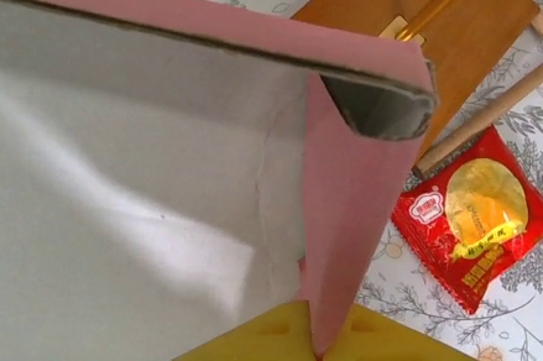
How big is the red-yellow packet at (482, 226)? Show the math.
Real size: about 7.8 cm
Opposite edges: (440, 172), (511, 264)
Apparent size = sqrt((511 - 440)^2 + (264 - 172)^2) = 116 px
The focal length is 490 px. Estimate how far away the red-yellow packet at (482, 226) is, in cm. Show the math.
Depth = focal length * real size / apparent size = 490 * 7.8 / 116 = 32.9 cm
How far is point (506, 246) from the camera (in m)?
0.316
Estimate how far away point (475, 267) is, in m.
0.305
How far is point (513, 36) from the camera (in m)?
0.345
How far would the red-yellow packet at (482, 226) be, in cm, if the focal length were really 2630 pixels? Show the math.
Depth = focal length * real size / apparent size = 2630 * 7.8 / 116 = 176.8 cm
